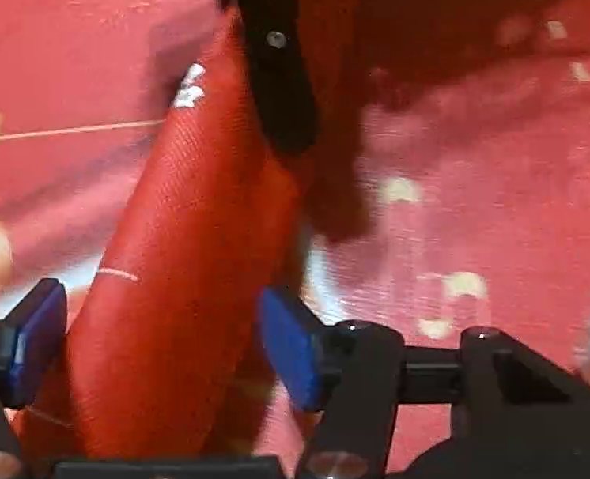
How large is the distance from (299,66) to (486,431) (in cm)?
12.8

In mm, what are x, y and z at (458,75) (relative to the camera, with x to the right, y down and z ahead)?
(69, -65, 235)

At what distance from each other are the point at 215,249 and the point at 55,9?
241mm

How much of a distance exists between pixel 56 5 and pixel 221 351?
0.26 meters

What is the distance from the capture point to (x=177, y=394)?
155 mm

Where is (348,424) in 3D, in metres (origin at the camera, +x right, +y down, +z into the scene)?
(0.008, 0.026, 0.082)

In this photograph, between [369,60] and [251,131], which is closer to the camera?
[251,131]

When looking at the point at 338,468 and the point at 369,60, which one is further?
the point at 369,60

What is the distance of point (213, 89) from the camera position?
0.17 m

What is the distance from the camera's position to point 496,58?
0.774 feet

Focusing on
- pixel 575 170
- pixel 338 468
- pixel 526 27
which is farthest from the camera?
pixel 526 27

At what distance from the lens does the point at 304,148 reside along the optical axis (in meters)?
0.19

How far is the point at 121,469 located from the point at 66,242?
18.5 cm

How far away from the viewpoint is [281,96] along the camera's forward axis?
0.18 m

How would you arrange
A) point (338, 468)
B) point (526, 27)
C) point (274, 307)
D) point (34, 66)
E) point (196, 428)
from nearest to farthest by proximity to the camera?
point (338, 468) → point (274, 307) → point (196, 428) → point (526, 27) → point (34, 66)

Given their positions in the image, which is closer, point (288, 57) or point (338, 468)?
point (338, 468)

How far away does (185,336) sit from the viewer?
0.513 feet

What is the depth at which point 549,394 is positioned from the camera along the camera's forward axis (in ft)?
0.28

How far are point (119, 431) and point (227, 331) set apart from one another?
4.3 centimetres

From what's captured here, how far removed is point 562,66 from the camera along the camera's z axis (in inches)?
8.95

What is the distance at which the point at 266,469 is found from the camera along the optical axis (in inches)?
2.67

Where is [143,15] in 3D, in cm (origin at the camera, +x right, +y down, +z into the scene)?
(-7.9, -12.1, 29.9)

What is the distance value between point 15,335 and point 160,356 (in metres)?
0.05
